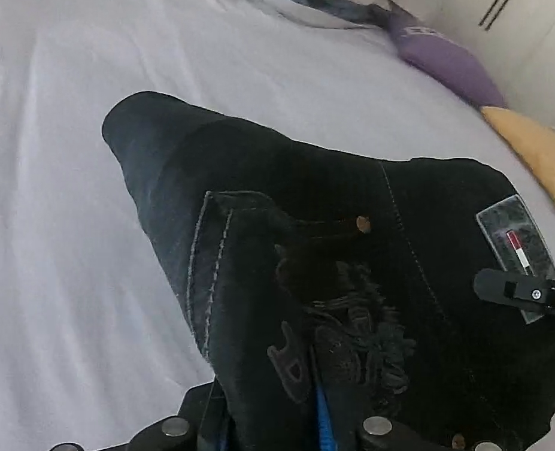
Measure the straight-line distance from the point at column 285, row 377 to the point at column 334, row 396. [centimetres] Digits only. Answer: 1.4
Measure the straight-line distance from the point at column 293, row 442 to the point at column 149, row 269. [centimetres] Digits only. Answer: 28.5
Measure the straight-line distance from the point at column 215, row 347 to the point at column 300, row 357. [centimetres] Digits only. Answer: 2.4
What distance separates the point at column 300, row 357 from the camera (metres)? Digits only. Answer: 0.097
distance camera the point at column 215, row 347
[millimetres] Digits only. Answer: 96
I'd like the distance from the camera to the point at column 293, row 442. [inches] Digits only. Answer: 3.2
